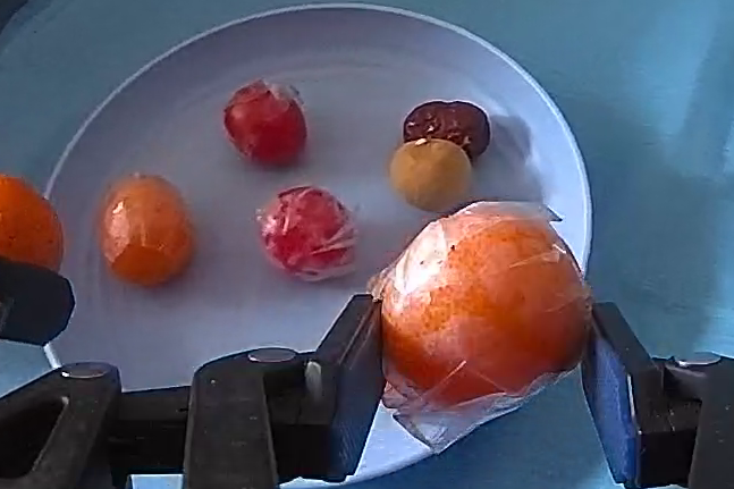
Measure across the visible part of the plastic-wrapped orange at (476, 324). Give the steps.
True span ≈ 3.1 cm
Edge pixels: (421, 230), (521, 400)
Span in the image = √((521 - 421)² + (400 - 230)²) = 197 px
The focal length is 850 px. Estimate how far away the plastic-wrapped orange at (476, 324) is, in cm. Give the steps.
Depth = focal length · true span / span in the image = 850 · 3.1 / 197 = 13.4 cm
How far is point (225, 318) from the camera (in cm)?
27.6
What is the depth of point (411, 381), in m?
0.128
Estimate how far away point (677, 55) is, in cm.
35.5
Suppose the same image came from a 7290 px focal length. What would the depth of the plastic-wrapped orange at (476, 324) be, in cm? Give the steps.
Depth = focal length · true span / span in the image = 7290 · 3.1 / 197 = 114.7 cm
